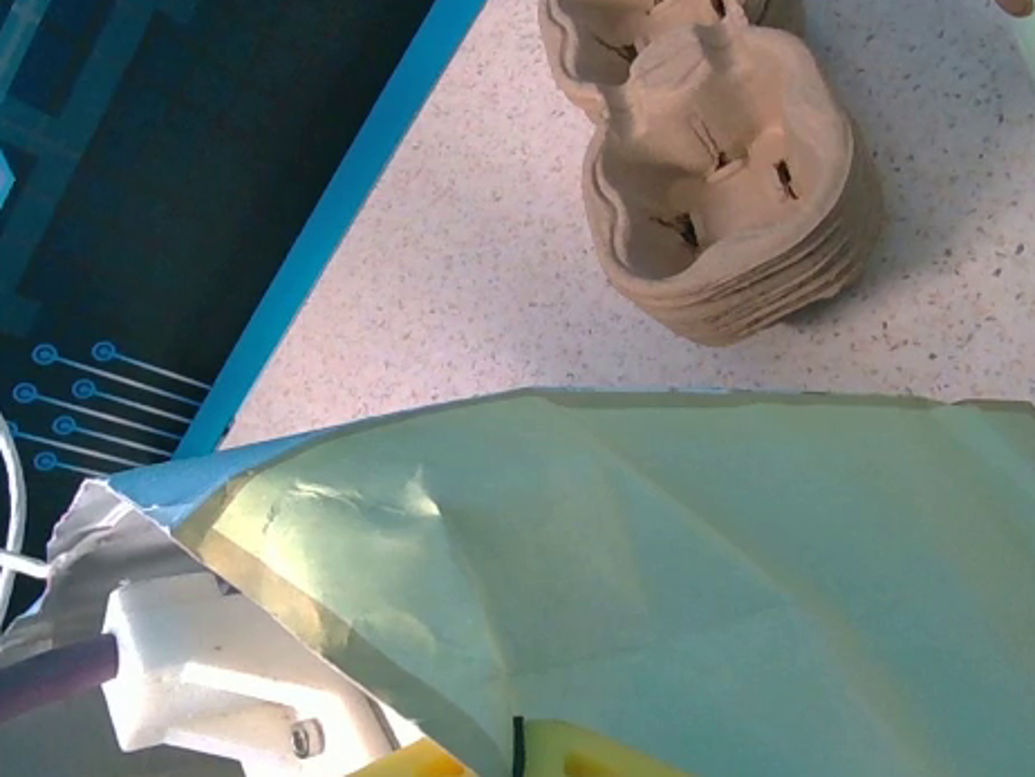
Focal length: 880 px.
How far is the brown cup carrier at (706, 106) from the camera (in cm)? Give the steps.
Actual size ≈ 9.7 cm
Edges: (587, 158), (813, 60)
Size in the image = √((813 − 587)² + (158 − 60)²) = 246 px
Distance = focal length × actual size ÷ size in the image = 880 × 9.7 ÷ 246 = 34.7 cm
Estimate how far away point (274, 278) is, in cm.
74.5
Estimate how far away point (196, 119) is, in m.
0.646
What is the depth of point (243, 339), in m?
0.756
